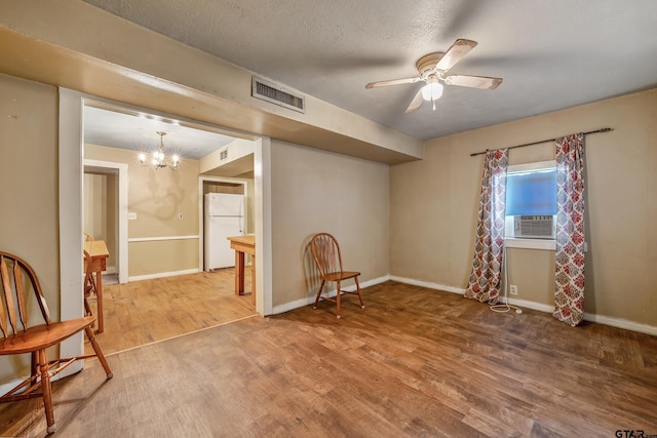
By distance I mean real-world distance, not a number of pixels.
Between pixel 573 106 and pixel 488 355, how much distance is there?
9.42 ft

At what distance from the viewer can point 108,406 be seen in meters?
1.59

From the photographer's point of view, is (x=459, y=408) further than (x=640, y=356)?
No

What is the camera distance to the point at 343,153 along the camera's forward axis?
3818mm

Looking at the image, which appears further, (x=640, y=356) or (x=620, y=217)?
(x=620, y=217)

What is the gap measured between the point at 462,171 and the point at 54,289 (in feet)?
14.8

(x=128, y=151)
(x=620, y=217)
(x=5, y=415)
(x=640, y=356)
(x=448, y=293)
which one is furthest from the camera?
(x=128, y=151)

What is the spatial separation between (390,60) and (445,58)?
0.50m

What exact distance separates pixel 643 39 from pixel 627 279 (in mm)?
2237

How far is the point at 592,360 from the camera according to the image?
2.06 metres

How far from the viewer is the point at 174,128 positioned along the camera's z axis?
3504 millimetres

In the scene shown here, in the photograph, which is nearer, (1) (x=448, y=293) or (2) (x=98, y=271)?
(2) (x=98, y=271)

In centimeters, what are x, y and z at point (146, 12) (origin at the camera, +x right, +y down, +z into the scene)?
(-107, -122, 153)

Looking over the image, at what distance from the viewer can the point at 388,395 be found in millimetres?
1680

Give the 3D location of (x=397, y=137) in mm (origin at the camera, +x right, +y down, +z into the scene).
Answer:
(989, -1157, 3713)

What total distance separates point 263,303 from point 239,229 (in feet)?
10.3

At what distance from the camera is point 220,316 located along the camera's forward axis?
3.02 metres

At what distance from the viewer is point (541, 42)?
5.96ft

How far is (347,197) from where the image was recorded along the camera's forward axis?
13.0 feet

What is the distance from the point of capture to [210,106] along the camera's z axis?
2.15m

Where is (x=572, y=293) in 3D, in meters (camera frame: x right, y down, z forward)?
(2.61, 0.80, 2.79)

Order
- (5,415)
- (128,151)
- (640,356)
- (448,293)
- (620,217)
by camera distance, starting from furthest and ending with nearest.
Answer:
(128,151) → (448,293) → (620,217) → (640,356) → (5,415)

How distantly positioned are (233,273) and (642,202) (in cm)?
579
